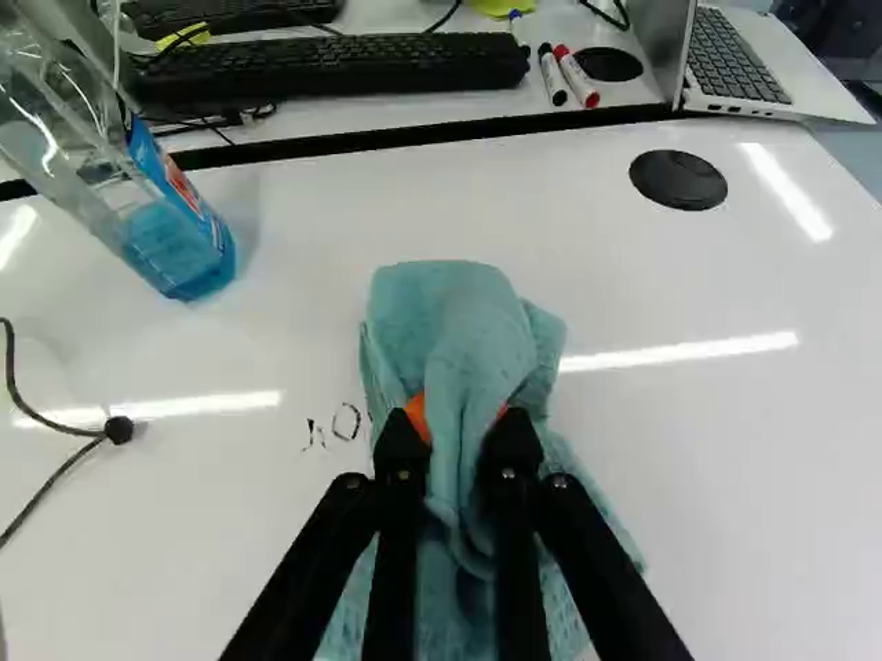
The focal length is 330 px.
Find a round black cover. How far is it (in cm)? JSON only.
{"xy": [678, 179], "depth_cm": 31.3}
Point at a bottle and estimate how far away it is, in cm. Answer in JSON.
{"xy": [148, 210], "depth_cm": 20.1}
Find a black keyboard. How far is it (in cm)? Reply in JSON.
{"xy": [726, 68], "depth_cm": 38.2}
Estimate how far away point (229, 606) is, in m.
0.166
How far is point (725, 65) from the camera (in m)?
0.386
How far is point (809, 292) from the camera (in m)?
0.253
